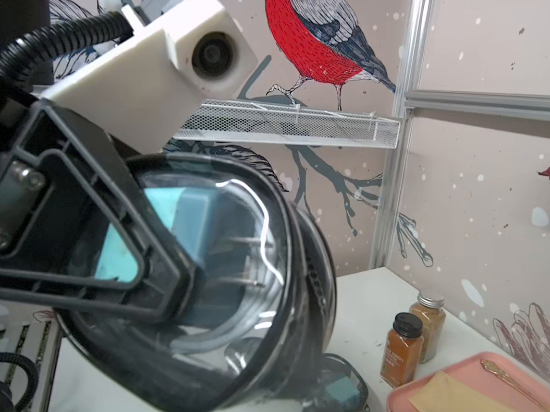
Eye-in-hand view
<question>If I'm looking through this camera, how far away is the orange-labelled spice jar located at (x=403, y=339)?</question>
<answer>0.480 m</answer>
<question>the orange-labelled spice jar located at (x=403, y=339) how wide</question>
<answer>0.053 m</answer>
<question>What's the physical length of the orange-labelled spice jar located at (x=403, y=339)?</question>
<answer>0.111 m</answer>
